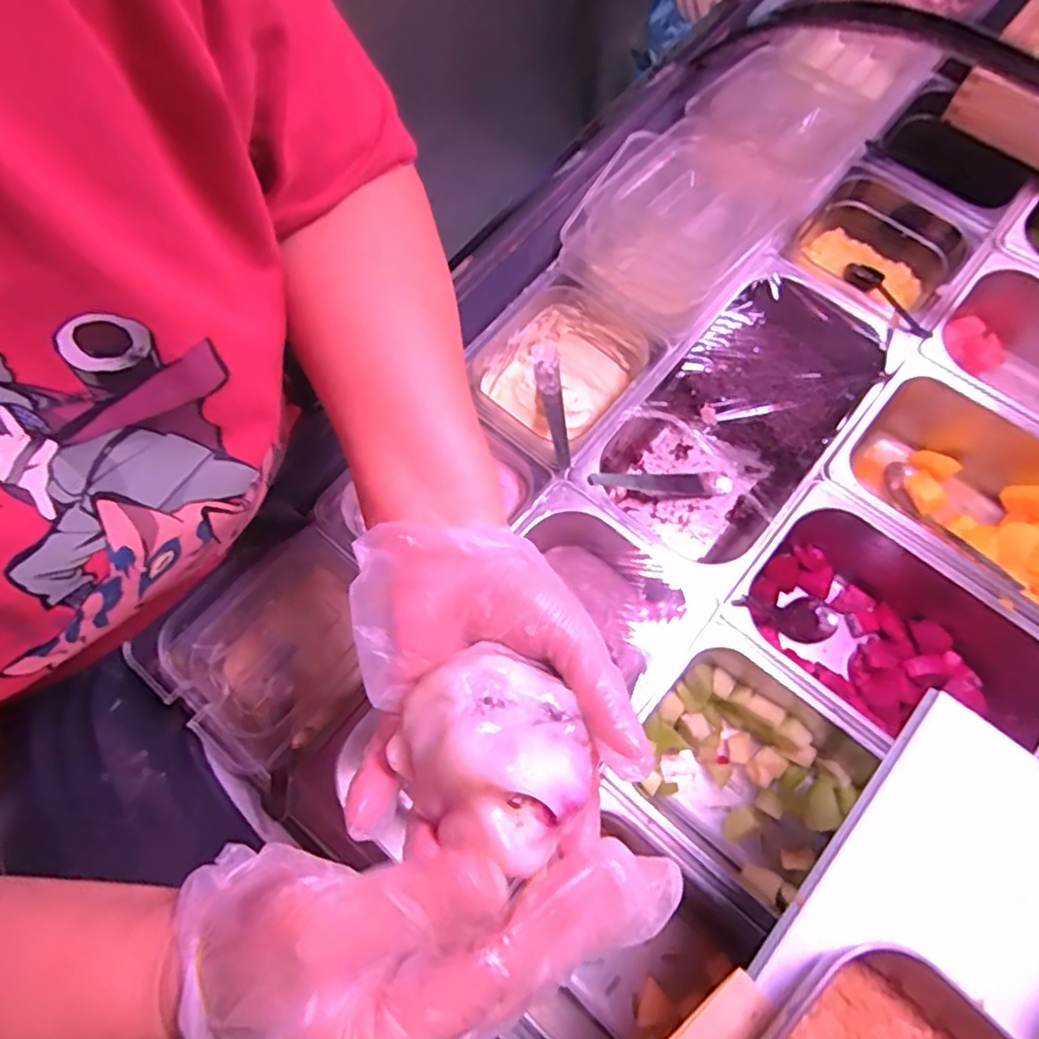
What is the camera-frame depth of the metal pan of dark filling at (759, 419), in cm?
63.9
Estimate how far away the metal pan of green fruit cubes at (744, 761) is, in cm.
53.0
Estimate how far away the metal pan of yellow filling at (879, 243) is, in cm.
68.1
